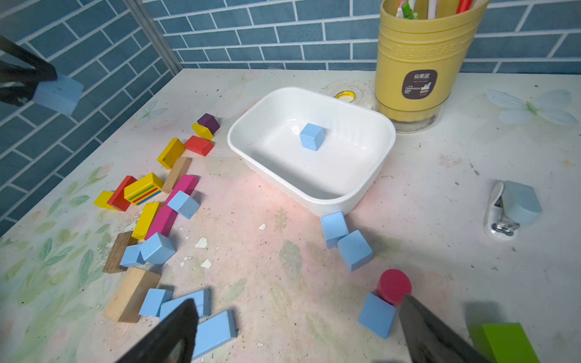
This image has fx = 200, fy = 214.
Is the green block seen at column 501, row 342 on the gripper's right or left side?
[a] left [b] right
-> [b] right
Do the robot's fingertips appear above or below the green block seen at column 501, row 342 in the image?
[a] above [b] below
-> [a] above
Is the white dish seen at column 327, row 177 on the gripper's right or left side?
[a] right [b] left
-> [a] right
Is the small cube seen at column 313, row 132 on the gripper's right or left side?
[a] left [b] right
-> [b] right
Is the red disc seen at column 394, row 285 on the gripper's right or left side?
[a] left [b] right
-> [b] right
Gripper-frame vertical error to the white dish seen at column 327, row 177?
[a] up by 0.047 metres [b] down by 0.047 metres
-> [b] down by 0.047 metres
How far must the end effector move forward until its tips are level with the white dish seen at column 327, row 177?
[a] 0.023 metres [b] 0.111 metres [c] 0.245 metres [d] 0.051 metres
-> [c] 0.245 metres
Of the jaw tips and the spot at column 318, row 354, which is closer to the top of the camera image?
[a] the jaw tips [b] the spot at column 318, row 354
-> [a] the jaw tips
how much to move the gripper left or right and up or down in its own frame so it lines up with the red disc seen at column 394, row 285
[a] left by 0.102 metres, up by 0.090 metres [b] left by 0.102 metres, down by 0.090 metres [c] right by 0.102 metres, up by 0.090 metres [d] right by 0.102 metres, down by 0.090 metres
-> [d] right by 0.102 metres, down by 0.090 metres
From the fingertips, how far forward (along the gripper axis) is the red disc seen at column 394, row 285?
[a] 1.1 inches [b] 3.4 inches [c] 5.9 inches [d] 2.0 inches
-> [b] 3.4 inches
